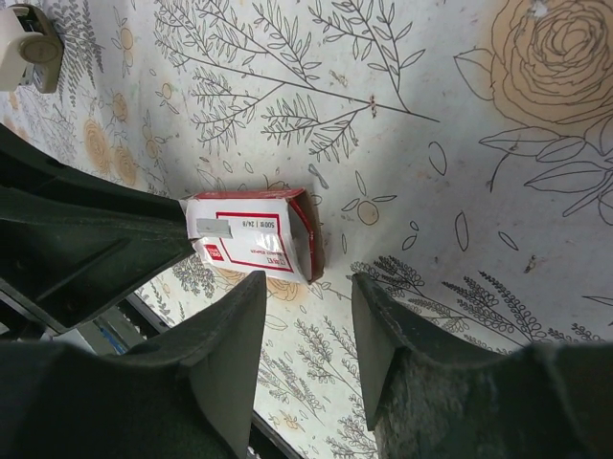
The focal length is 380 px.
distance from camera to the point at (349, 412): 18cm
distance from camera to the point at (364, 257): 15cm
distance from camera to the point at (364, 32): 12cm
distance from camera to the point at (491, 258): 12cm
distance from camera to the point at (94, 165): 29cm
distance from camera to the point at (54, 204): 17cm
